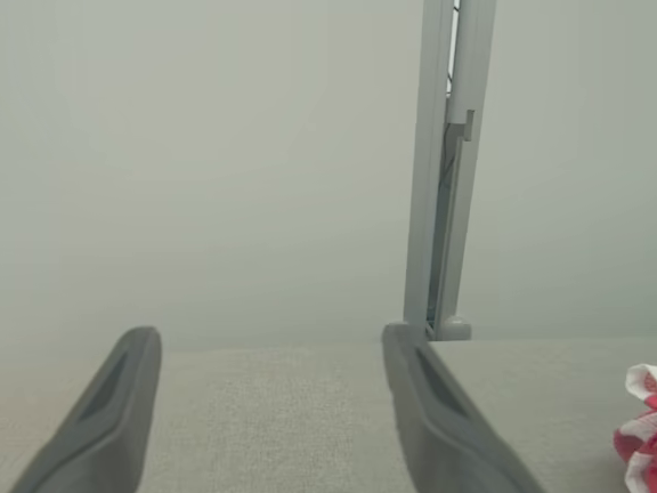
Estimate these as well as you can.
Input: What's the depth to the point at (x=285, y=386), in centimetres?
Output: 37.5 cm from the camera.
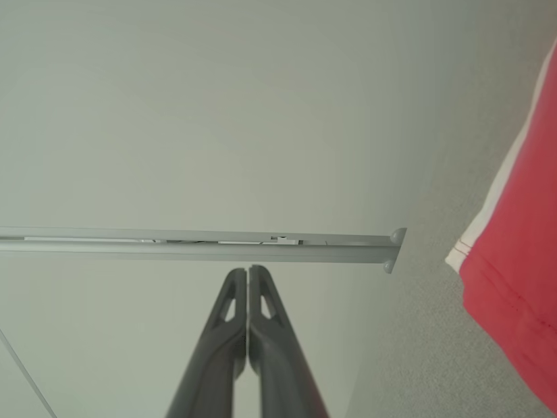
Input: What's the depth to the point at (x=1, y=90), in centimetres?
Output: 45.3 cm from the camera.
